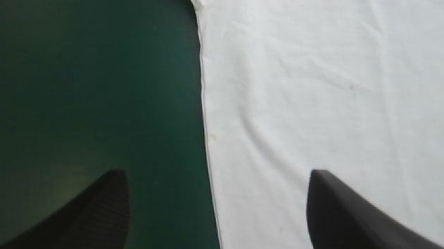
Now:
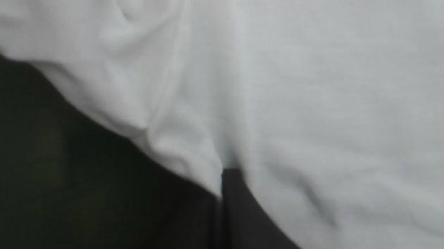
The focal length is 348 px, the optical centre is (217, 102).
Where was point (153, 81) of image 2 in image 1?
[226, 12]
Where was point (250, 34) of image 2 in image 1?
[264, 0]
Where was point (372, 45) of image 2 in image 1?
[310, 9]
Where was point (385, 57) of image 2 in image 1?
[316, 13]
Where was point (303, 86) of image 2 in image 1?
[283, 20]
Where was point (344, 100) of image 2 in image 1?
[299, 28]
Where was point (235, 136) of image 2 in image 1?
[255, 36]
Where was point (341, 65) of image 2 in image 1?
[298, 14]
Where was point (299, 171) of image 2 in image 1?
[280, 53]
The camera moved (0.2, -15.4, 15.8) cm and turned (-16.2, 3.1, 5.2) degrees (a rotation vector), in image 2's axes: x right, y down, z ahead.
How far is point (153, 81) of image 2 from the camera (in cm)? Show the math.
Match in image 1: (226, 12)
Lens distortion: small
Corrected for the turn = (226, 12) rotated by (16.2, -3.1, -5.2) degrees = (193, -104)
Disparity in y = -104 - 81 = -185 px
Pixels from centre = -104 - 102 = -206 px
Depth = (focal length * move down - pixels from centre * move ahead) / disparity = (348 * (-15.4) - (-206) * 15.8) / (-185) = (-5359.2 - (-3254.8)) / (-185) = -2104.4 / (-185) = 11.4 cm
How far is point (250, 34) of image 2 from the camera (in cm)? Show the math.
Match in image 1: (264, 0)
Lens distortion: small
Corrected for the turn = (264, 0) rotated by (16.2, -3.1, -5.2) degrees = (234, -123)
Disparity in y = -123 - 34 = -157 px
Pixels from centre = -123 - 102 = -225 px
Depth = (focal length * move down - pixels from centre * move ahead) / disparity = (348 * (-15.4) - (-225) * 15.8) / (-157) = (-5359.2 - (-3555)) / (-157) = -1804.2 / (-157) = 11.5 cm
